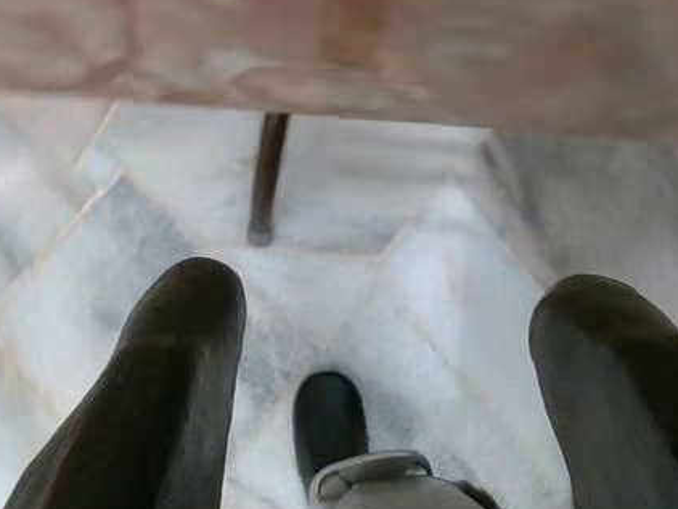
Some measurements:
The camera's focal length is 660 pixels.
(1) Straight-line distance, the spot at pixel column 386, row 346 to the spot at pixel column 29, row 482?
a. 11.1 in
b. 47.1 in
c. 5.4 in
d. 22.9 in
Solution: d
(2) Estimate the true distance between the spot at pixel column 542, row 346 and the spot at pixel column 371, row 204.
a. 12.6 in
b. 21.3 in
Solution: b
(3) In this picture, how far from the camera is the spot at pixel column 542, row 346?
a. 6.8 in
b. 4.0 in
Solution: b
